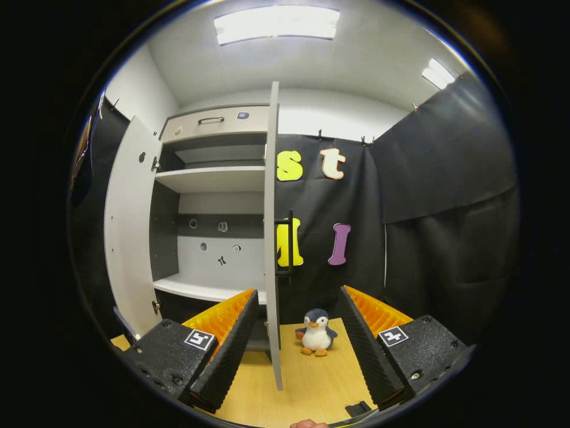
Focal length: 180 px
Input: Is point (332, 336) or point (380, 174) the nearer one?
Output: point (332, 336)
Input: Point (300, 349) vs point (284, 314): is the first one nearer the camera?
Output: yes
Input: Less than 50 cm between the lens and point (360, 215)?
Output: no
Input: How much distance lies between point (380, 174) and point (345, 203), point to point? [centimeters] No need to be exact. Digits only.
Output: 39
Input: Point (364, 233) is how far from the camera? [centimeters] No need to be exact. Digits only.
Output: 111
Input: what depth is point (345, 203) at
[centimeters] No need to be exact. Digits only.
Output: 113
